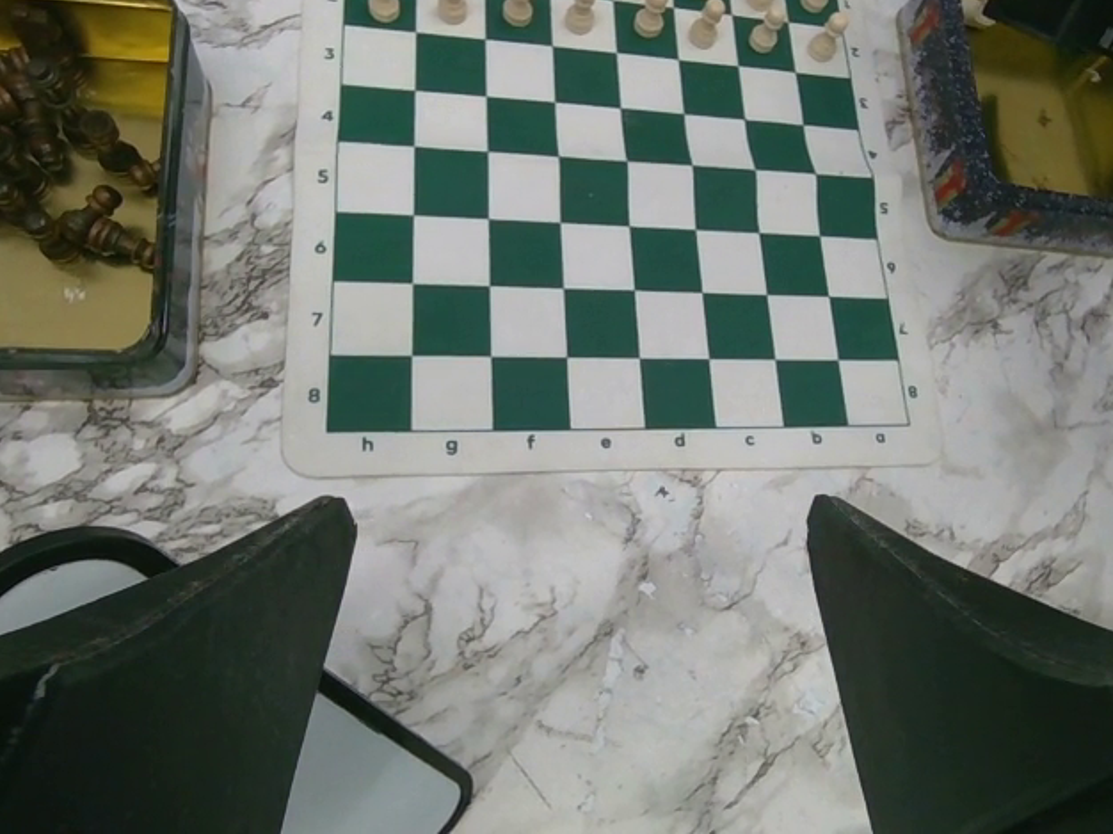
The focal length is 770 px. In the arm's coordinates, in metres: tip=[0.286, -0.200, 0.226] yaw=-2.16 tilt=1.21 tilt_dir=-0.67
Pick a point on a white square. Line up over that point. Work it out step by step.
White square: at (370, 304)
Spot straight below the gripper: (496, 608)
Error right in the picture ~ -0.066 m
Error up in the picture ~ 0.139 m
Picture right, in the arm's axes = (cos(yaw), sin(yaw)) = (cos(-2.16), sin(-2.16)) = (-0.556, -0.831)
Picture up, in the arm's axes = (-sin(yaw), cos(yaw)) = (0.831, -0.556)
Move = error right * picture right + error up * picture up = -0.066 * (-0.556, -0.831) + 0.139 * (0.831, -0.556) = (0.152, -0.022) m
Goal = tip + move = (0.286, -0.200) + (0.152, -0.022) = (0.438, -0.222) m
Length of the move = sqrt(0.152**2 + (-0.022)**2) = 0.154 m
Already lined up (within 0.02 m)? 0.154 >= 0.02, so no
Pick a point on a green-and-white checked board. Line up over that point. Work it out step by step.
Green-and-white checked board: at (594, 296)
Spot straight below the gripper: (496, 608)
Error right in the picture ~ 0.043 m
Error up in the picture ~ 0.155 m
Picture right, in the arm's axes = (cos(yaw), sin(yaw)) = (cos(-2.16), sin(-2.16)) = (-0.556, -0.831)
Picture up, in the arm's axes = (-sin(yaw), cos(yaw)) = (0.831, -0.556)
Move = error right * picture right + error up * picture up = 0.043 * (-0.556, -0.831) + 0.155 * (0.831, -0.556) = (0.105, -0.122) m
Goal = tip + move = (0.286, -0.200) + (0.105, -0.122) = (0.391, -0.322) m
Length of the move = sqrt(0.105**2 + (-0.122)**2) = 0.161 m
Already lined up (within 0.02 m)? 0.161 >= 0.02, so no
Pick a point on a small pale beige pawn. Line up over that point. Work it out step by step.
Small pale beige pawn: at (704, 29)
Spot straight below the gripper: (496, 608)
Error right in the picture ~ 0.105 m
Error up in the picture ~ 0.327 m
Picture right, in the arm's axes = (cos(yaw), sin(yaw)) = (cos(-2.16), sin(-2.16)) = (-0.556, -0.831)
Picture up, in the arm's axes = (-sin(yaw), cos(yaw)) = (0.831, -0.556)
Move = error right * picture right + error up * picture up = 0.105 * (-0.556, -0.831) + 0.327 * (0.831, -0.556) = (0.213, -0.269) m
Goal = tip + move = (0.286, -0.200) + (0.213, -0.269) = (0.499, -0.469) m
Length of the move = sqrt(0.213**2 + (-0.269)**2) = 0.343 m
Already lined up (within 0.02 m)? 0.343 >= 0.02, so no
